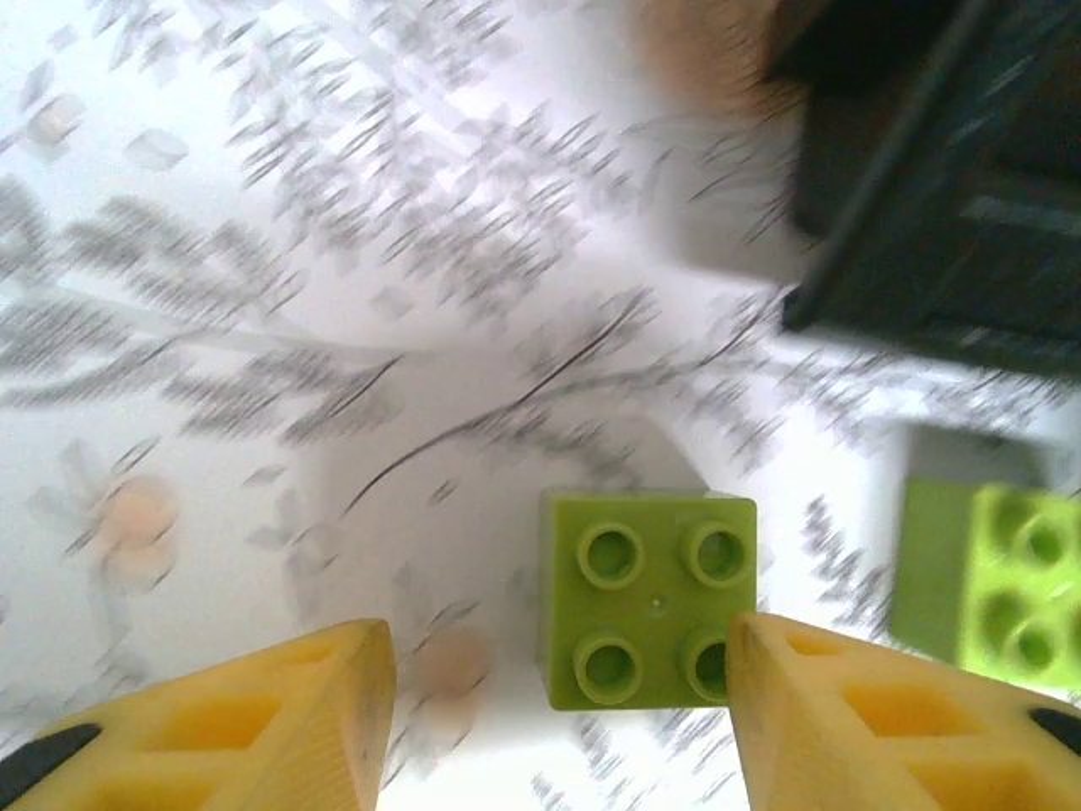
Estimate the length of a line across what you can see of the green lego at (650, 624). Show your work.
Real size: about 3.2 cm
Opposite edges: (650, 492), (650, 708)
Apparent size = 708 - 492 = 216 px
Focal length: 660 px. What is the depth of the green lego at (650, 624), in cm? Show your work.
Depth = focal length * real size / apparent size = 660 * 3.2 / 216 = 9.8 cm
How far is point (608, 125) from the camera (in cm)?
12.0
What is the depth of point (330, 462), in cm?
11.2
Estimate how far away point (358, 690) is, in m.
0.08
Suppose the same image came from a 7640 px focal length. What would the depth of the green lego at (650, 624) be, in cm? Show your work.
Depth = focal length * real size / apparent size = 7640 * 3.2 / 216 = 113.2 cm
